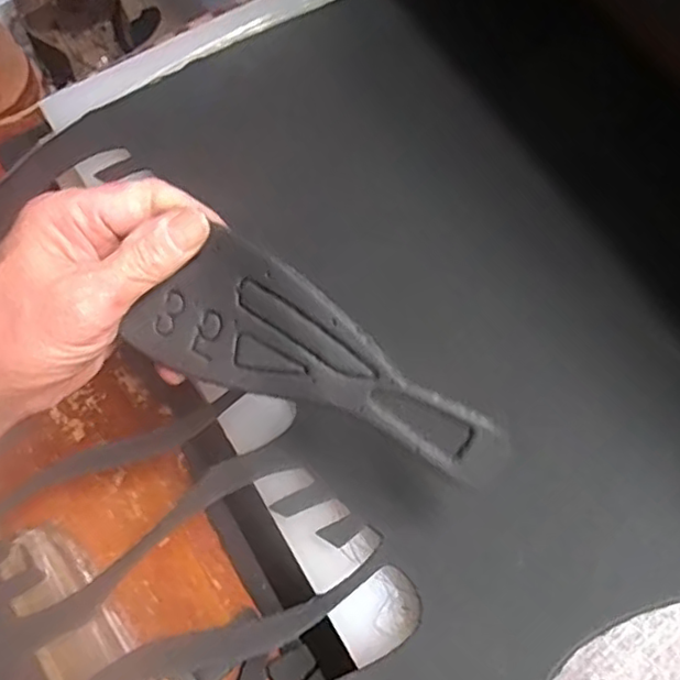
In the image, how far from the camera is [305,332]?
10.41 inches

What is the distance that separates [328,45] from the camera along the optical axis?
0.438 m

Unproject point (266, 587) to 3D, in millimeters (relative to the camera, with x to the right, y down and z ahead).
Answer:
(-40, 135, 365)

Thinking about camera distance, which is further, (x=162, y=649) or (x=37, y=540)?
(x=37, y=540)

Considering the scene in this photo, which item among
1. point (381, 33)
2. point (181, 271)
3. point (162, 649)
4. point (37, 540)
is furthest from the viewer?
point (381, 33)

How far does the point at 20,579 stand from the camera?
13.40 inches

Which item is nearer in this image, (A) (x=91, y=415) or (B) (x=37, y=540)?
(B) (x=37, y=540)

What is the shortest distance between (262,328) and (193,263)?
42 millimetres

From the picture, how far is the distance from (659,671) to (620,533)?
0.062 meters

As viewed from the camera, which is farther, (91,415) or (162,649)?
(91,415)

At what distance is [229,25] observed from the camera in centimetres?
42.8

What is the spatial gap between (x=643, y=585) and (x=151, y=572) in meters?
0.255

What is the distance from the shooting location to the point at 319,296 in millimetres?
261

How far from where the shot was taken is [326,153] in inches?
17.51

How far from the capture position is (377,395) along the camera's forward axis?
0.266 meters

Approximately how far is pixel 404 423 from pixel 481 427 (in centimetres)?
3.0

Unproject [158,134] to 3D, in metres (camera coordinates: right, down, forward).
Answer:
(-0.113, -0.128, 0.419)

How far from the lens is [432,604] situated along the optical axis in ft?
0.996

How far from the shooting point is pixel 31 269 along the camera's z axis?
263mm

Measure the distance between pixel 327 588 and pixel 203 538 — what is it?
3.89 inches

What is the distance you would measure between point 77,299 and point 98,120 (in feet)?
0.650

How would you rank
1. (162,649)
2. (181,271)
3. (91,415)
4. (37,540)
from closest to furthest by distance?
1. (181,271)
2. (162,649)
3. (37,540)
4. (91,415)

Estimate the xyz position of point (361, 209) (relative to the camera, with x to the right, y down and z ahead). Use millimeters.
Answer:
(14, -87, 447)
